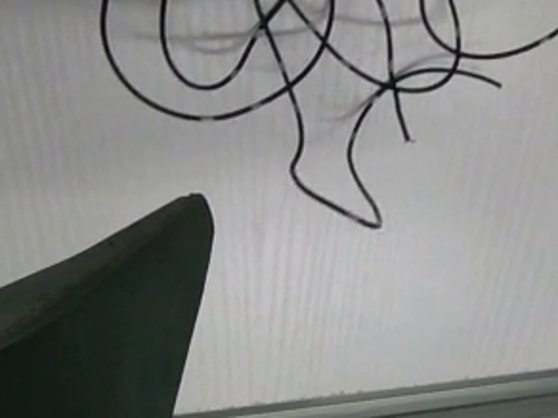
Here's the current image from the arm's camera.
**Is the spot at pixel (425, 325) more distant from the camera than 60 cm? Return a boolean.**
False

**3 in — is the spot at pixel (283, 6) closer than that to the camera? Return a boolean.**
False

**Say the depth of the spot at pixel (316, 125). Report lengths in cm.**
22.2 cm.

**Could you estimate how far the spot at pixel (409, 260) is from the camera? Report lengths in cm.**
25.7 cm.

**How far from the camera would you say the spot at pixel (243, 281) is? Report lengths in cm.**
25.2 cm.

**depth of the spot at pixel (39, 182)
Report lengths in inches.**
8.8 in.

